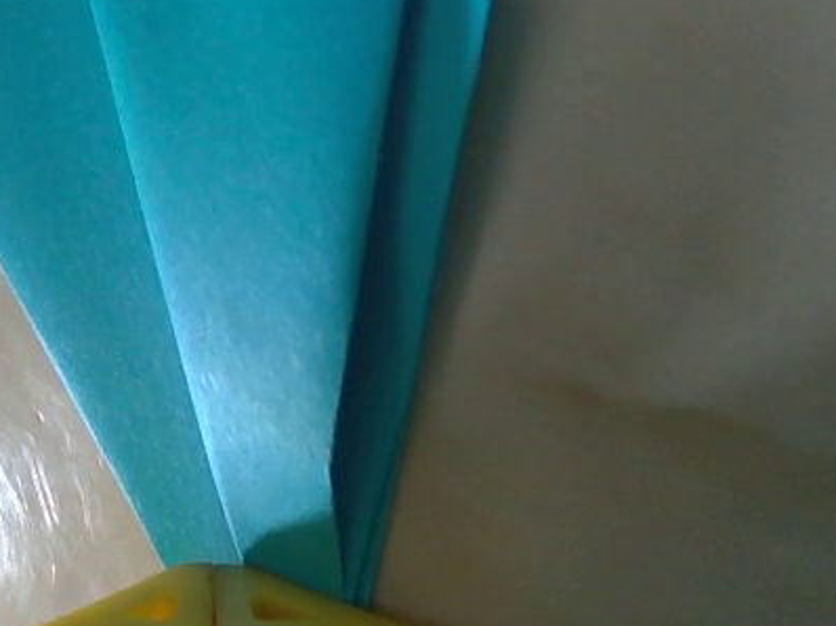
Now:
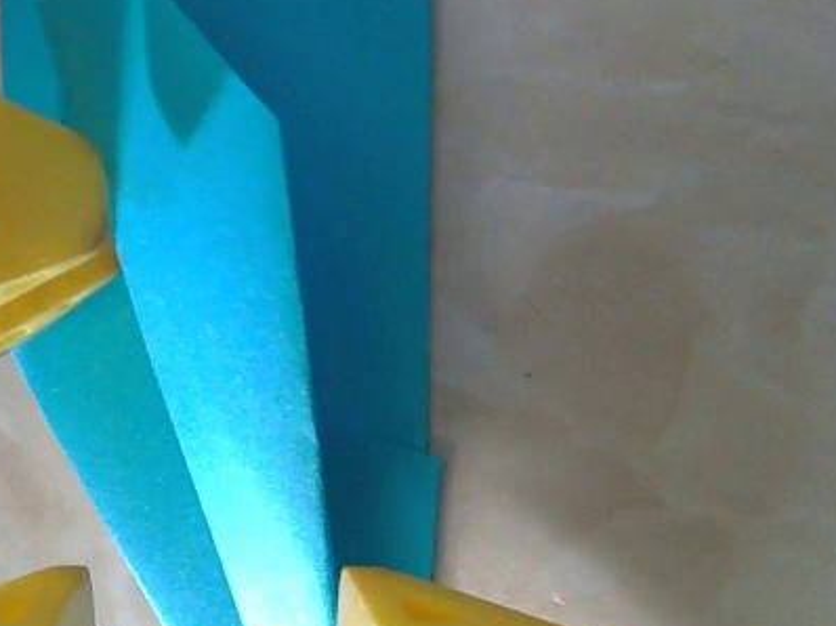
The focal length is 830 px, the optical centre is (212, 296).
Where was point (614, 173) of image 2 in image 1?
out of view
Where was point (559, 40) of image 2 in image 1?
out of view
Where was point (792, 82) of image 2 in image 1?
out of view
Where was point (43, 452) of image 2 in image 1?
out of view
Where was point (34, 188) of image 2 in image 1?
out of view
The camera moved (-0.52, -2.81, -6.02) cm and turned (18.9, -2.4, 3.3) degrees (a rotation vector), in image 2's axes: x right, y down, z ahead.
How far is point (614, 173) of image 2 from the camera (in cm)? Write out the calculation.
In image 1: out of view, so can't triangulate
Depth ≈ 9.5 cm
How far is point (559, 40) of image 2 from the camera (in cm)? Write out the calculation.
In image 1: out of view, so can't triangulate
Depth ≈ 9.8 cm
